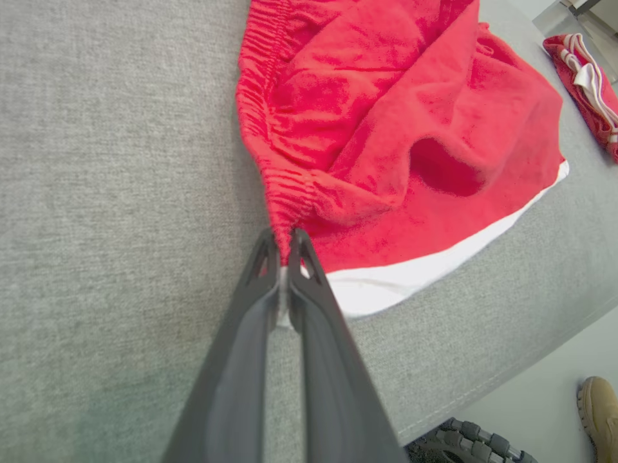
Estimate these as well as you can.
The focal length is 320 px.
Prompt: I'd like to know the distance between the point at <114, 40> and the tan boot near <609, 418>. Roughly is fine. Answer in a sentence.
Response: My estimate is 43 in.

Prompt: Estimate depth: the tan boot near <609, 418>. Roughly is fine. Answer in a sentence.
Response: Its depth is about 29 in.

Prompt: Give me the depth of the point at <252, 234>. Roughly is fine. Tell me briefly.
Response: Close to 5 in.

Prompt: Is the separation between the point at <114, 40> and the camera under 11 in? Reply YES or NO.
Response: YES

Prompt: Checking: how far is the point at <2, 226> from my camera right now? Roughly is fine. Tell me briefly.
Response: Roughly 3 in from the viewpoint.

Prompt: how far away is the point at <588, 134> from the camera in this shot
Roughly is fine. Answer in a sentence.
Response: That's 15 in.

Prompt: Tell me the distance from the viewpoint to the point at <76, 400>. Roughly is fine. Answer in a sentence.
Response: It's roughly 3 in from the lens.

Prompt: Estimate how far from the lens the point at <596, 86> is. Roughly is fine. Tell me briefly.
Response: 15 in or so.

